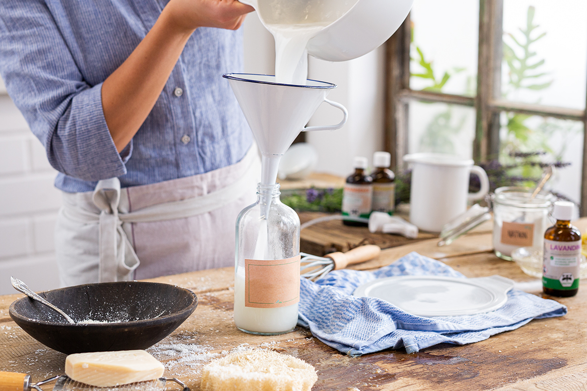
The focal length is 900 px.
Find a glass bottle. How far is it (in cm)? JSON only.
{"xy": [267, 265], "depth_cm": 117.4}
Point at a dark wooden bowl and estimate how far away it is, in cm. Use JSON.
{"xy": [110, 306], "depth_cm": 117.9}
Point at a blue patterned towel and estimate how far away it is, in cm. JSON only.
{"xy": [396, 323], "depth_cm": 121.1}
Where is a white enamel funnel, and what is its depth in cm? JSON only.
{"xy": [279, 113], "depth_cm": 114.2}
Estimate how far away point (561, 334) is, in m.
1.218
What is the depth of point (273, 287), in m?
1.179
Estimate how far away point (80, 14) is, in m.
1.436
